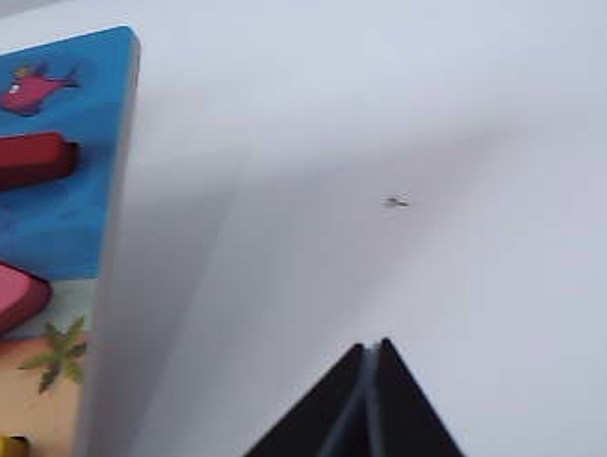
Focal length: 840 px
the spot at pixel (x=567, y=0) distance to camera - 365 millimeters
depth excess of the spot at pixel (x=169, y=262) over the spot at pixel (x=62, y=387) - 87 millimeters
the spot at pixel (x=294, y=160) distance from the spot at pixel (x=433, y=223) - 79 millimeters
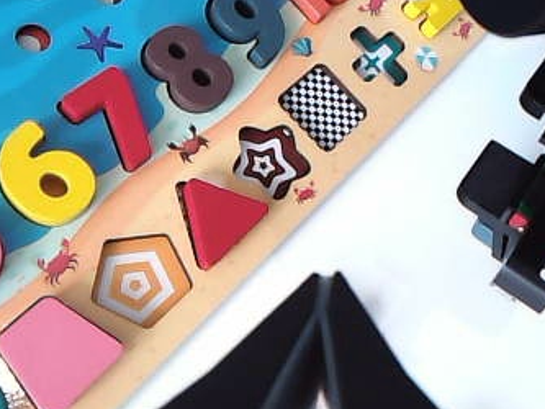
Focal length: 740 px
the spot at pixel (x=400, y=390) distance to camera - 80 millimeters
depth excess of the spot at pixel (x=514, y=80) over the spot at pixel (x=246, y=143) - 59 millimeters
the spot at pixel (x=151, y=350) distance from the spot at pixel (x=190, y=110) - 104 millimeters
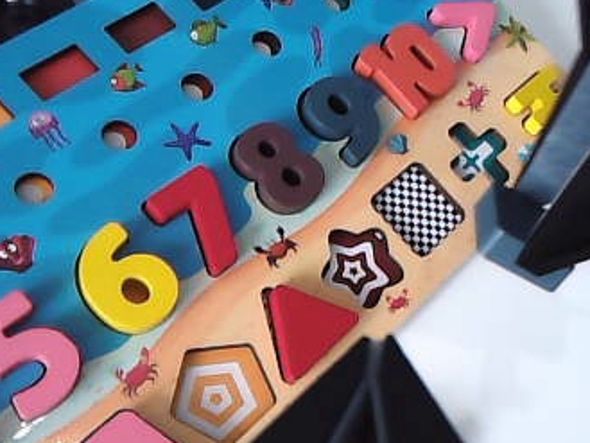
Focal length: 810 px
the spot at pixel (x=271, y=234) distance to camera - 339 millimeters
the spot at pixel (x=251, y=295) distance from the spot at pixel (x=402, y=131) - 107 millimeters
